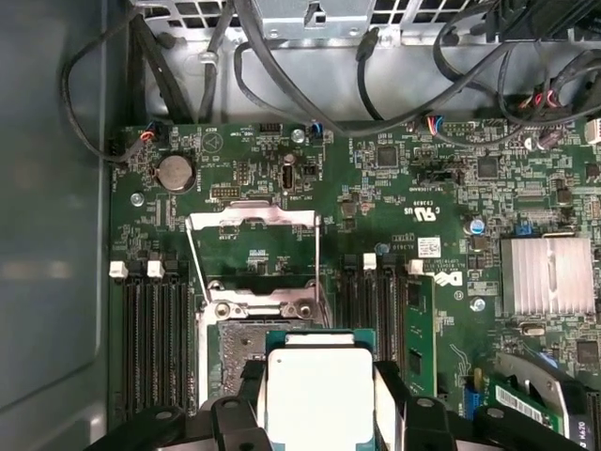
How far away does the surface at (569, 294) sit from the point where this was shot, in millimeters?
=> 199 mm
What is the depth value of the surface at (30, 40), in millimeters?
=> 160 mm
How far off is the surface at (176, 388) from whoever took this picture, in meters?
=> 0.209 m
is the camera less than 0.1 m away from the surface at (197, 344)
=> No
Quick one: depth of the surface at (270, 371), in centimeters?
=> 15.0 cm
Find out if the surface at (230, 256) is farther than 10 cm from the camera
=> Yes
